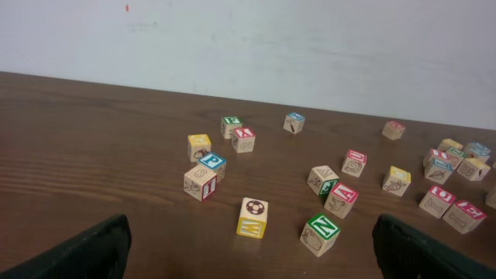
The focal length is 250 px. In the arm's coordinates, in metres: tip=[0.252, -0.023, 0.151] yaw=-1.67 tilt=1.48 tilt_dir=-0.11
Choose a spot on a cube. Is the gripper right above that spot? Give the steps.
Cube: pixel (463, 216)
Spot straight below the gripper: below the image
Offset right in the image ≈ 0.317 m
Offset up in the image ≈ 0.171 m
Image right, in the arm's axes = (cos(yaw), sin(yaw)) = (cos(-1.67), sin(-1.67)) = (-0.099, -0.995)
Image up, in the arm's axes = (-sin(yaw), cos(yaw)) = (0.995, -0.099)
Move = offset right × image right + offset up × image up = 0.317 × (-0.099, -0.995) + 0.171 × (0.995, -0.099) = (0.139, -0.332) m
New position = tip + move = (0.252, -0.023) + (0.139, -0.332) = (0.391, -0.355) m
Length of the move = √(0.139² + (-0.332)²) = 0.360 m
Lined up (within 0.02 m)? 0.360 ≥ 0.02, so no
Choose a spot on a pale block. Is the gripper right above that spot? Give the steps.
Pale block: pixel (438, 200)
Spot straight below the gripper: below the image
Offset right in the image ≈ 0.294 m
Offset up in the image ≈ 0.195 m
Image right, in the arm's axes = (cos(yaw), sin(yaw)) = (cos(-1.67), sin(-1.67)) = (-0.099, -0.995)
Image up, in the arm's axes = (-sin(yaw), cos(yaw)) = (0.995, -0.099)
Move = offset right × image right + offset up × image up = 0.294 × (-0.099, -0.995) + 0.195 × (0.995, -0.099) = (0.165, -0.312) m
New position = tip + move = (0.252, -0.023) + (0.165, -0.312) = (0.417, -0.335) m
Length of the move = √(0.165² + (-0.312)²) = 0.353 m
Lined up (within 0.02 m)? 0.353 ≥ 0.02, so no
